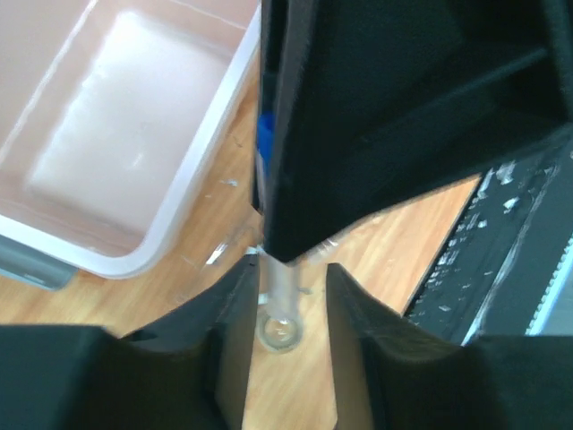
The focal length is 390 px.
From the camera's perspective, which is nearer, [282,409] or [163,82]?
[282,409]

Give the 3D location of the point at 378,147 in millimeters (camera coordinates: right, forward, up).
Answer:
(21, 89, 16)

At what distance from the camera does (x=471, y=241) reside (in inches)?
16.59

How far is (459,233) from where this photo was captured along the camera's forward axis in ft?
1.388

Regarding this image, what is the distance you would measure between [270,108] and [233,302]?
0.163ft

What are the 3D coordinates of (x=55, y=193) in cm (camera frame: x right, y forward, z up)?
(-23.4, 39.3, 2.1)

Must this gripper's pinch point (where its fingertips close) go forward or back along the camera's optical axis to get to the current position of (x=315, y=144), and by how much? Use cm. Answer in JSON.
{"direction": "back", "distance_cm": 6.4}

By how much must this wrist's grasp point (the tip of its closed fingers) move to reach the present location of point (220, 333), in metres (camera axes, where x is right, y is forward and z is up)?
(-0.015, -0.072, -0.004)

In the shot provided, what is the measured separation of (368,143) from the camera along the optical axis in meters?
0.088

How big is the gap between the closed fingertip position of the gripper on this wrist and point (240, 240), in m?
0.258

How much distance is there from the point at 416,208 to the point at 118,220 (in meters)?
0.316

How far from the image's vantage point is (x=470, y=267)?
1.362 ft

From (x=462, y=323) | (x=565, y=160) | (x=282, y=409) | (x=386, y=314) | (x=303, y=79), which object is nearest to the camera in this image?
(x=303, y=79)

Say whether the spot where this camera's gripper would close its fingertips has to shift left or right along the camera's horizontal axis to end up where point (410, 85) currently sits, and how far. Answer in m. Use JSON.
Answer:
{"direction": "right", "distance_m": 0.024}

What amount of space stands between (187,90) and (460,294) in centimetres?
36.9

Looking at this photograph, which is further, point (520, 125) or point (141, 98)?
point (141, 98)

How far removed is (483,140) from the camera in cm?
8.6

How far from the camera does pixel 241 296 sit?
10.3cm

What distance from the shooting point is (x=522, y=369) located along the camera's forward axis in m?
0.032

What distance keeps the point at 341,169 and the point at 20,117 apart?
383 mm

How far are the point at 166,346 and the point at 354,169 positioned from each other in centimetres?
5.6

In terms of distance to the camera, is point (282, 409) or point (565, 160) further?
point (565, 160)

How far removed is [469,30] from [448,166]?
0.029 meters

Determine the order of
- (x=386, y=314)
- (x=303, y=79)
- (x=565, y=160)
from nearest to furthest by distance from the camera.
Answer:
(x=303, y=79) < (x=386, y=314) < (x=565, y=160)

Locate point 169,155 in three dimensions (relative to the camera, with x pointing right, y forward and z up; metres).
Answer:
(-0.123, 0.410, 0.063)

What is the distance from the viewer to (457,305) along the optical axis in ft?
1.330

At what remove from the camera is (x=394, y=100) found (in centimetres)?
8.1
